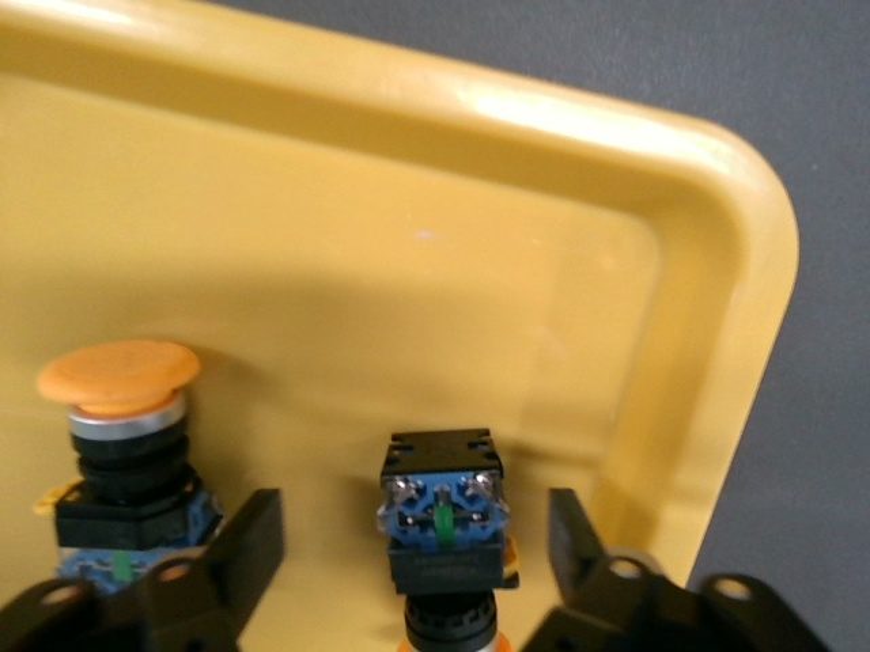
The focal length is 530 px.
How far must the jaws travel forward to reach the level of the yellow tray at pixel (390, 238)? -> 0.7 centimetres
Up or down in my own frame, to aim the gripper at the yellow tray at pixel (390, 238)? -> up
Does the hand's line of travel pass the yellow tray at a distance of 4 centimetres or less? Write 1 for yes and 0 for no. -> 0
